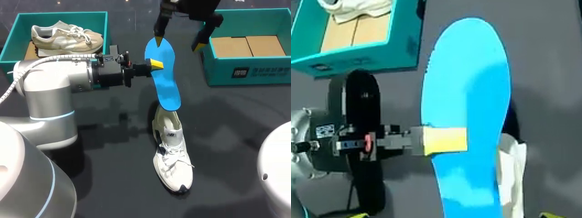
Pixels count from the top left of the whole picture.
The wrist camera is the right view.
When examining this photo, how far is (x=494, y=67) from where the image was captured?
219 mm

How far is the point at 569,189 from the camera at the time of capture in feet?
1.315

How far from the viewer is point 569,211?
391 mm

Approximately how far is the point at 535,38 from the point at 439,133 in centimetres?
39.1

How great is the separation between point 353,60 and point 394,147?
379mm

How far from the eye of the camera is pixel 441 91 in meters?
0.230

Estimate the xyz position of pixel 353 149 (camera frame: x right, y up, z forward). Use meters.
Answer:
(-0.077, -0.036, 0.204)

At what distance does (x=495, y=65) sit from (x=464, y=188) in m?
0.123

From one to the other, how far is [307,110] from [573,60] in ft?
1.661

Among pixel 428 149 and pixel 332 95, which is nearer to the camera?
pixel 428 149

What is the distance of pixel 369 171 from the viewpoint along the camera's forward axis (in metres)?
0.559

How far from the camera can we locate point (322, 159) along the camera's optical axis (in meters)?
0.239

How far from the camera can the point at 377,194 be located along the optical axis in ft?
1.776

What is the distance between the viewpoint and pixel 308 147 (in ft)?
0.729

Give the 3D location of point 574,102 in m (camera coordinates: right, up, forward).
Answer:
(0.286, 0.019, 0.426)

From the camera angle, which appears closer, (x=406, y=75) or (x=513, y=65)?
(x=513, y=65)

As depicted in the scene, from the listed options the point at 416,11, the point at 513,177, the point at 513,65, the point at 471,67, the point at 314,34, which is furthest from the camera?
the point at 314,34
